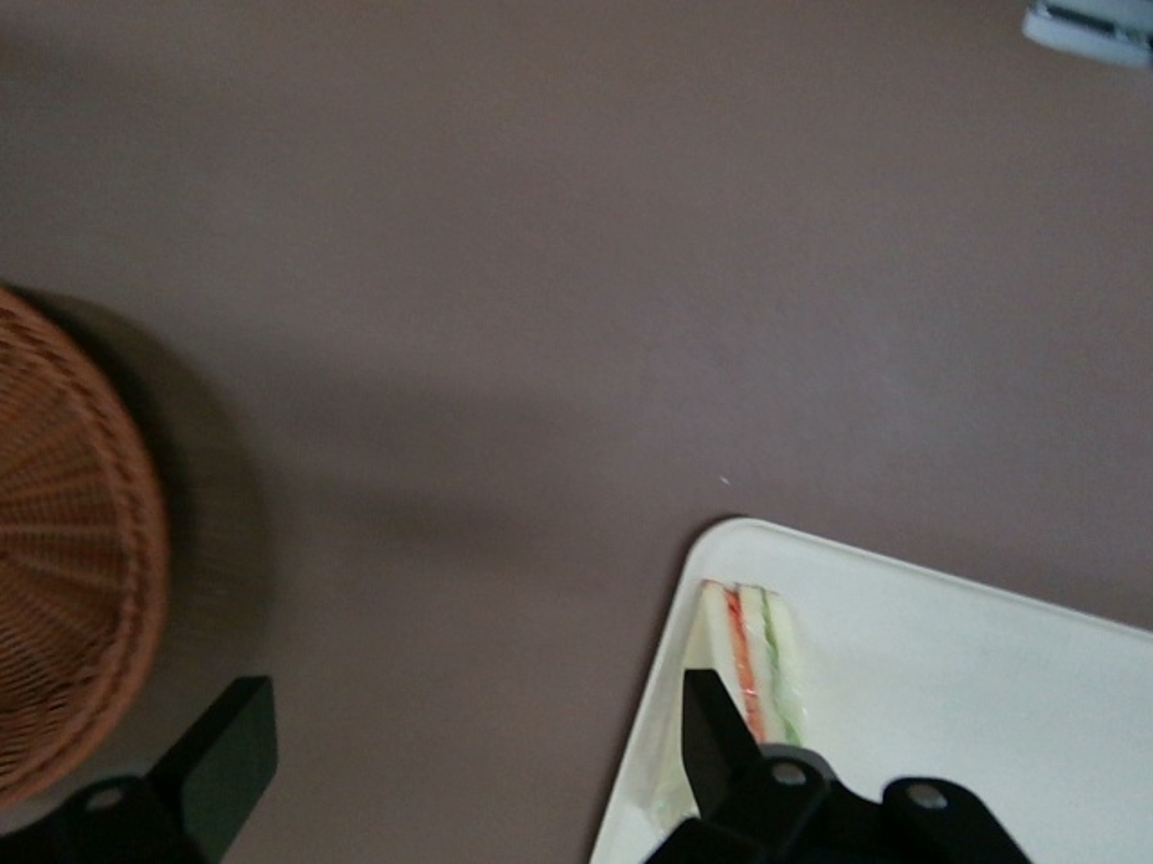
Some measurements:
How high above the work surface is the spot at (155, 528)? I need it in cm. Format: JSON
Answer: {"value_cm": 5.7}
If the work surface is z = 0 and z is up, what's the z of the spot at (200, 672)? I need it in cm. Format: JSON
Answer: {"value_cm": 0.0}
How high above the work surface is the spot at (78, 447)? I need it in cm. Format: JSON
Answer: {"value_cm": 1.9}
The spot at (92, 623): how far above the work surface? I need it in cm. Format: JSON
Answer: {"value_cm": 1.5}
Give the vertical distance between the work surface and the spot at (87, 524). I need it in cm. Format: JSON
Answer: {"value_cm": 1.8}
